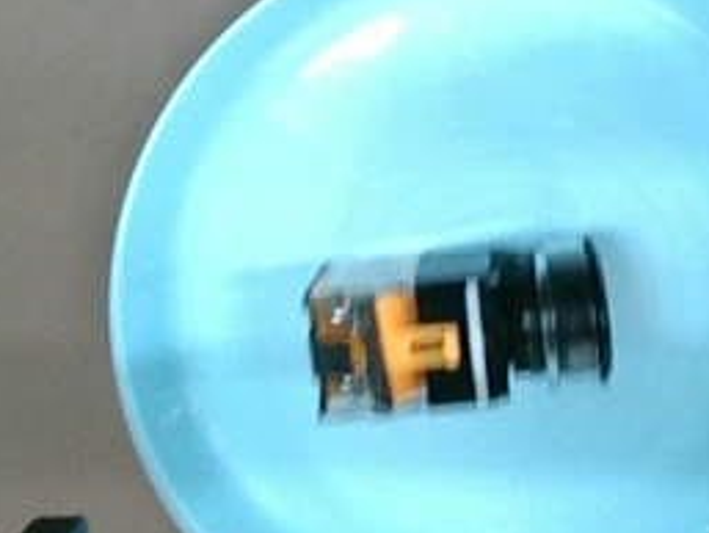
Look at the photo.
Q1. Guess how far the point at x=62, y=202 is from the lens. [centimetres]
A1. 27.8

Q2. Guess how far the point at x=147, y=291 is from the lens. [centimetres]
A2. 26.4

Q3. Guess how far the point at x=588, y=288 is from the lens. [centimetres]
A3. 23.5

